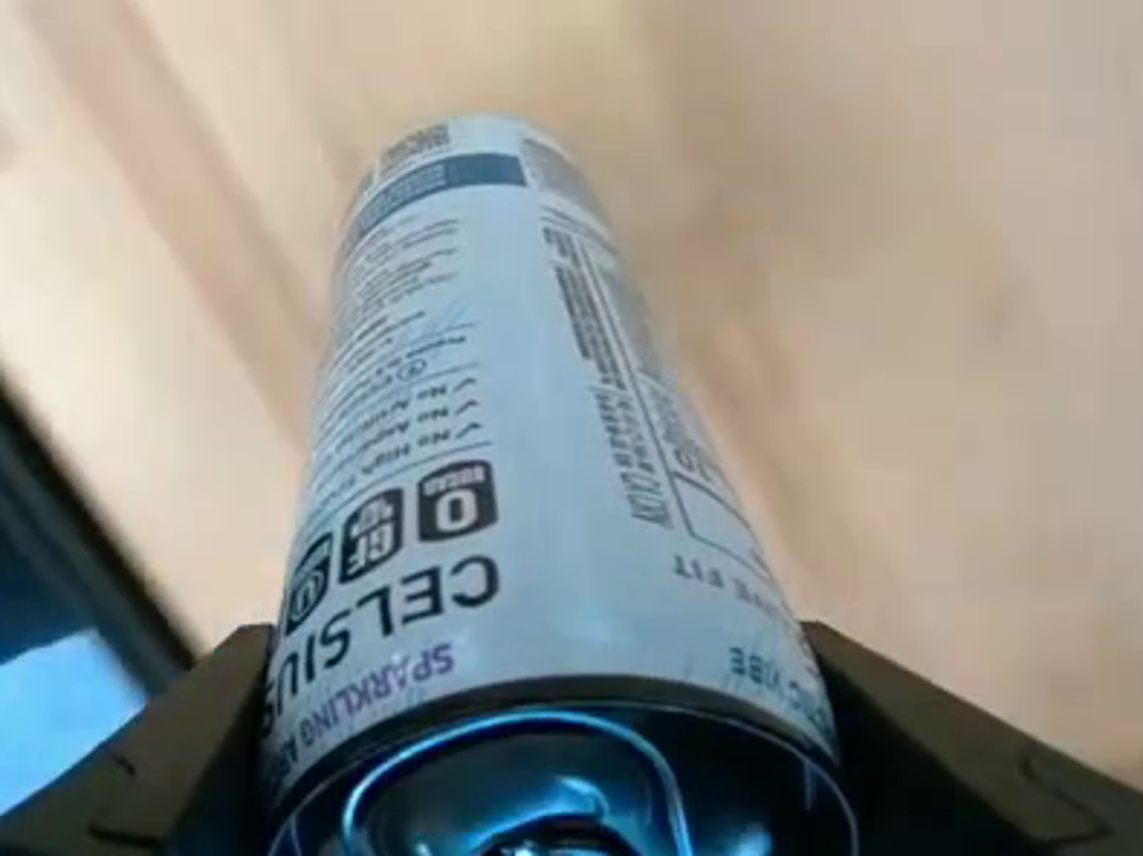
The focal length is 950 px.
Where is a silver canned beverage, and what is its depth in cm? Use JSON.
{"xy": [565, 848], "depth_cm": 8.4}
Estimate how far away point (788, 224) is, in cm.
19.7
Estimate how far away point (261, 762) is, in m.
0.08
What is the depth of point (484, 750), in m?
0.08
